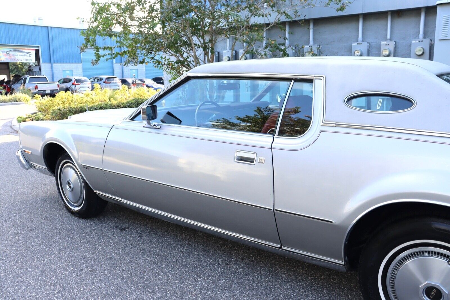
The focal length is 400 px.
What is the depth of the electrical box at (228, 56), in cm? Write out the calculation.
Opposite edges: (222, 55), (235, 55)
Actual size ≈ 30.8 cm
Apparent size = 235 - 222 = 13 px
Distance from the camera = focal length · actual size / apparent size = 400 · 30.8 / 13 = 947.7 cm
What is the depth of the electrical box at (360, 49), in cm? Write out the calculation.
Opposite edges: (351, 48), (368, 48)
Actual size ≈ 33.3 cm
Apparent size = 368 - 351 = 17 px
Distance from the camera = focal length · actual size / apparent size = 400 · 33.3 / 17 = 783.5 cm
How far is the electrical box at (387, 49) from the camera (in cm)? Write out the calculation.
Opposite edges: (387, 40), (387, 56)
Actual size ≈ 30.6 cm
Apparent size = 56 - 40 = 16 px
Distance from the camera = focal length · actual size / apparent size = 400 · 30.6 / 16 = 765.0 cm
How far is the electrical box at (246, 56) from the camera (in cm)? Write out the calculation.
Opposite edges: (236, 55), (252, 54)
Actual size ≈ 37.0 cm
Apparent size = √((252 - 236)² + (55 - 54)²) = 16 px
Distance from the camera = focal length · actual size / apparent size = 400 · 37.0 / 16 = 925.0 cm
